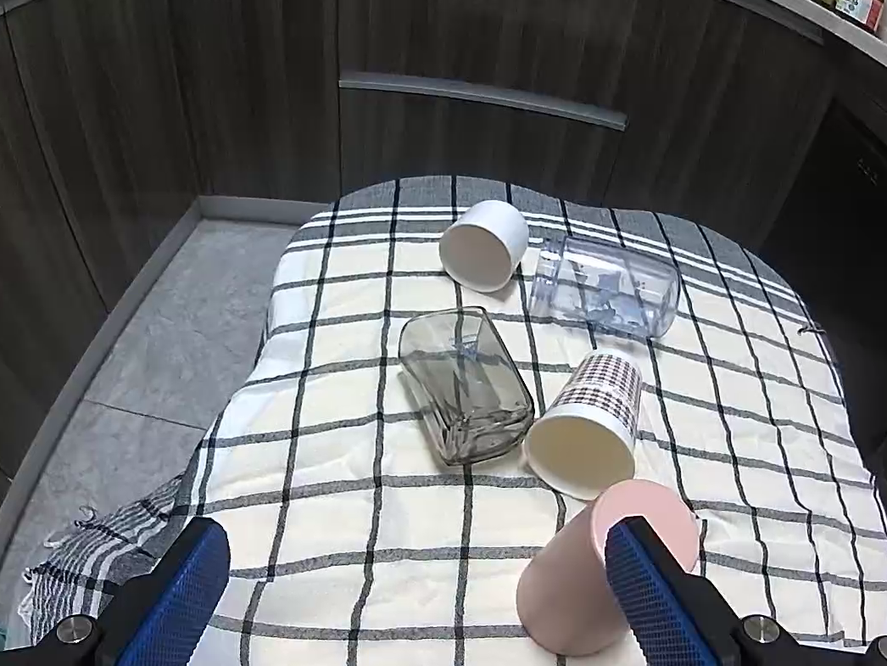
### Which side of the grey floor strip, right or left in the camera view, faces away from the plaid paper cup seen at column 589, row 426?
left

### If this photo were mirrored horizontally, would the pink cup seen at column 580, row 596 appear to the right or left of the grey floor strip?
left

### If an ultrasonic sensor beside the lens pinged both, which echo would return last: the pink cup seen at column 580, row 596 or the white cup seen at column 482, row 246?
the white cup

